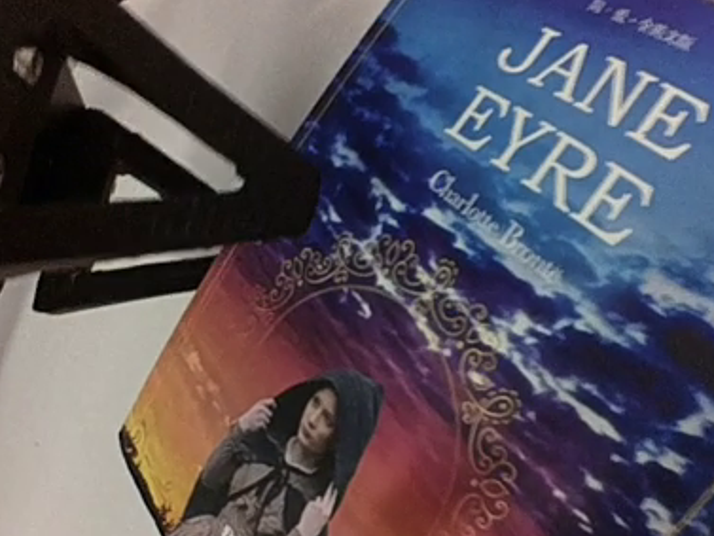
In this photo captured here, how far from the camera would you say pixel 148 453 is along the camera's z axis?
0.192 m

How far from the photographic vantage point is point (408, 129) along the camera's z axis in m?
0.153

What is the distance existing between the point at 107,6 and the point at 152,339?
150 millimetres

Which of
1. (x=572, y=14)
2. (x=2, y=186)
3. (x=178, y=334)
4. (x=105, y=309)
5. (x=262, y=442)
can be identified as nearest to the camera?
(x=2, y=186)

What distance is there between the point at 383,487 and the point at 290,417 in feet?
0.106

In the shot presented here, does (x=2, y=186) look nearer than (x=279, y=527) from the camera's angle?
Yes

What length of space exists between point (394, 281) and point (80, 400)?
0.626ft

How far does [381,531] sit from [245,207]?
74mm

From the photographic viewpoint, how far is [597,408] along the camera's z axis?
0.110 meters

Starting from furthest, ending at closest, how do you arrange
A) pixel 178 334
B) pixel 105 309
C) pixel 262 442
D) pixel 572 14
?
pixel 105 309 > pixel 178 334 > pixel 262 442 > pixel 572 14

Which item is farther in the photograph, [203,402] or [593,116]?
[203,402]

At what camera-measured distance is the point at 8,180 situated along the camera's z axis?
0.369 ft

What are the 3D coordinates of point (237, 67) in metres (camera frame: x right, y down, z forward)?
(-0.049, -0.081, 0.255)

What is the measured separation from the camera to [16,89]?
0.111 meters

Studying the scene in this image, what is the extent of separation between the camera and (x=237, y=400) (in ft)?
0.557

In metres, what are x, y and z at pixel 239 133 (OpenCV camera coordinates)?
(-0.024, -0.027, 0.129)

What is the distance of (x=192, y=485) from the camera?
17.5 centimetres

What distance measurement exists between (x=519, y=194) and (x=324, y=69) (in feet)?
0.368

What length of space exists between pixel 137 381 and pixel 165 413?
0.195ft

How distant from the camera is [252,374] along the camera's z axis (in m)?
0.168

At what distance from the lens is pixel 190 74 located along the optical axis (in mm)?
125

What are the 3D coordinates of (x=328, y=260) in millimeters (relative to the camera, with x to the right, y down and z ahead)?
(-7, -2, 159)

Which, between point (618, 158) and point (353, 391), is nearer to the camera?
point (618, 158)
